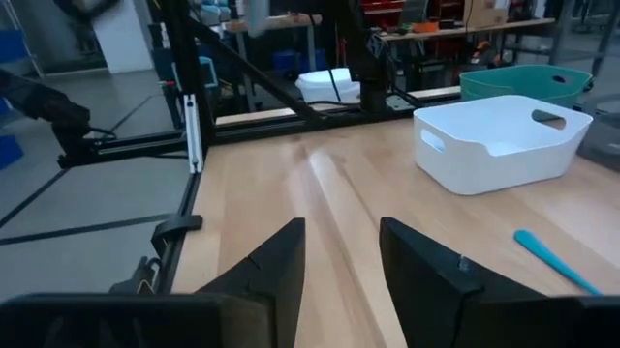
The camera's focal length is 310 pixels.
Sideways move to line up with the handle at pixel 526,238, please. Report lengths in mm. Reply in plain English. The horizontal offset in the image from the tool tip to the handle at pixel 526,238 is 217 mm to the right.
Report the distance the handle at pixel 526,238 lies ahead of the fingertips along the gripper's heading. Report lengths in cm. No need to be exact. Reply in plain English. To be level with the handle at pixel 526,238, the gripper must still advance 19 cm.
